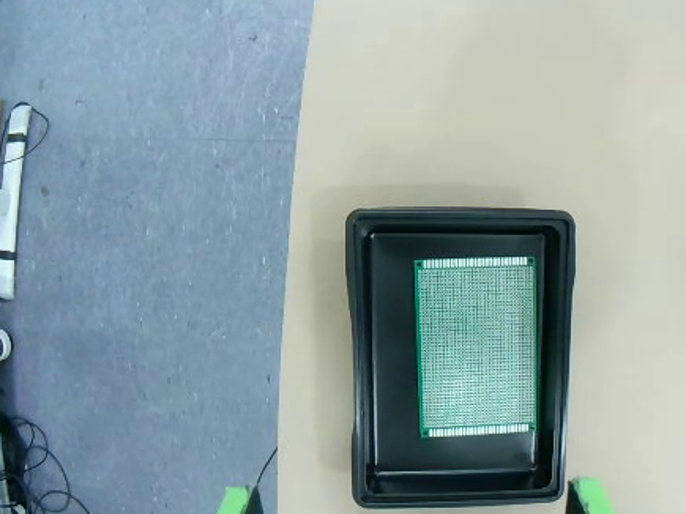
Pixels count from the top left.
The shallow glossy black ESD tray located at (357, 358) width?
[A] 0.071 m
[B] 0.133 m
B
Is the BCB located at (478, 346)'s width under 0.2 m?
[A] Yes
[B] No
A
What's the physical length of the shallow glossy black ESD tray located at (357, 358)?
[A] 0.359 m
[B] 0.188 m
B
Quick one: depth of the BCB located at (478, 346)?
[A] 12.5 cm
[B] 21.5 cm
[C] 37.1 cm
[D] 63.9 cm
C
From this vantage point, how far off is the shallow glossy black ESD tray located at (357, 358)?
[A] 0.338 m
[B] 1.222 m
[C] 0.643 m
A
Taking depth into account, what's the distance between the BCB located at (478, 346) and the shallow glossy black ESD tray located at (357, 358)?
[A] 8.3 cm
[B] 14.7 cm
A
